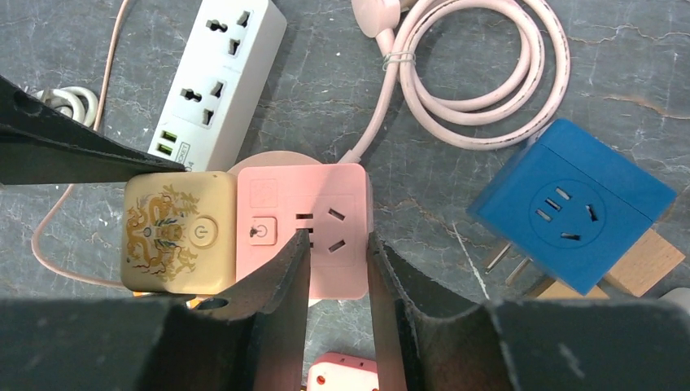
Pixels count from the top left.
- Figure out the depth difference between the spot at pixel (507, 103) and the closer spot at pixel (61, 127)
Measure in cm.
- Approx. 8.4cm.
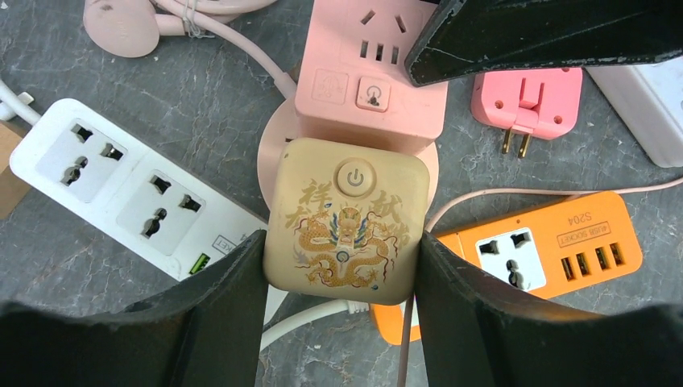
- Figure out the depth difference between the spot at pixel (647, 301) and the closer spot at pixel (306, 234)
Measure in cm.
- Approx. 10.5cm.
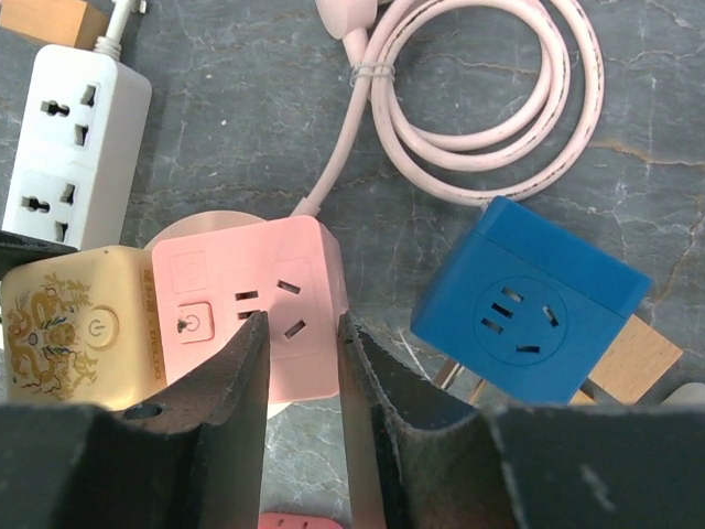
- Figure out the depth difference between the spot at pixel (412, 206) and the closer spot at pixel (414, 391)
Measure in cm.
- Approx. 14.7cm.
